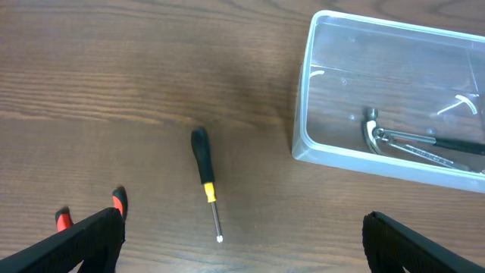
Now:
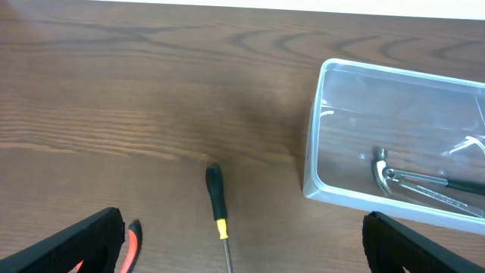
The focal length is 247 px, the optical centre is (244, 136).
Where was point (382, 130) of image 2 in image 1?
[373, 89]
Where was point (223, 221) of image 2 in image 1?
[210, 184]
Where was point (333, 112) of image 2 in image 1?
[324, 72]
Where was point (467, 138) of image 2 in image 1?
[457, 97]
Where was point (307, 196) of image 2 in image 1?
[296, 157]
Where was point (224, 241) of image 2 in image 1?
[212, 204]
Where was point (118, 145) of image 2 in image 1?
[96, 110]
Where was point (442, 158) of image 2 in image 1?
[431, 117]
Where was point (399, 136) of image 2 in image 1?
[390, 95]
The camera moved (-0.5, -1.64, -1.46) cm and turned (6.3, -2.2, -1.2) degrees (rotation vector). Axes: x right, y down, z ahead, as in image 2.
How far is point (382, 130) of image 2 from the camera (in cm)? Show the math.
Match in image 1: (373, 89)
Lens distortion: small
Without the rotation = (373, 89) rotated by (-6.3, 2.2, 1.2) degrees = (384, 119)
Disparity in y = 119 - 130 = -11 px
Pixels from centre = 119 - 136 = -17 px
Depth = (focal length × move down - pixels from centre × move ahead) / disparity = (247 × (-1.64) - (-17) × (-1.46)) / (-11) = (-405.08 - 24.82) / (-11) = -429.9 / (-11) = 39.1 cm
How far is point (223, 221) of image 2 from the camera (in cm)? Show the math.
Match in image 1: (210, 184)
Lens distortion: small
Without the rotation = (210, 184) rotated by (-6.3, 2.2, 1.2) degrees = (218, 212)
Disparity in y = 212 - 221 = -9 px, too small to triangulate
Depth by eye ≈ 32.5 cm
